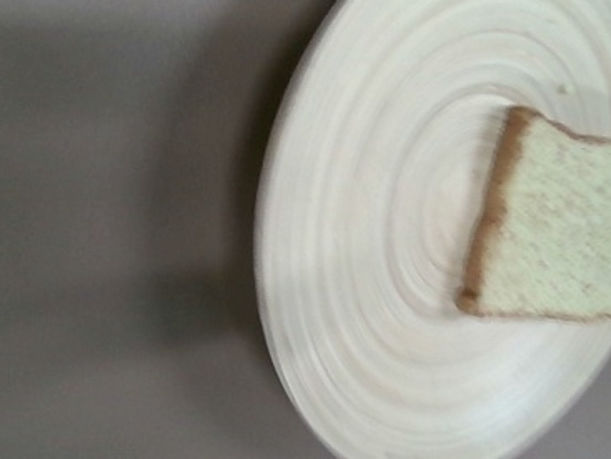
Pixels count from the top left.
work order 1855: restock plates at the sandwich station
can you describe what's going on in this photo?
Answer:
a slice of bread with a brown crust sits on a pale plate with circular ridges, and both are cut off by the right edge of the photo. the plate is on a plain grey surface with soft shadows to its left.
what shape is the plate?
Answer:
the plate is round.
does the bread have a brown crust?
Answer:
yes, the bread has a brown crust along its edge.
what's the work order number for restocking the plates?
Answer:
the work order number is 1855.
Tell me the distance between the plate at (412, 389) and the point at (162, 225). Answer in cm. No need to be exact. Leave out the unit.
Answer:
17
